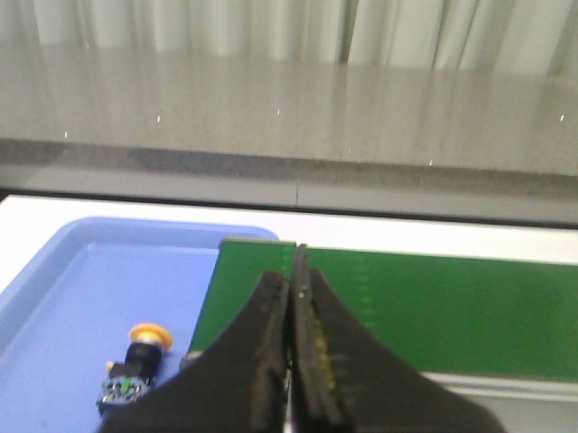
I want a half-size crop that includes the part of the blue tray near (109, 274). Which half do I discard, right or left?
[A] left
[B] right
B
To slide the green conveyor belt near (468, 316) toward the centre of the photo, which side of it should you push on, right or left?
[A] right
[B] left
A
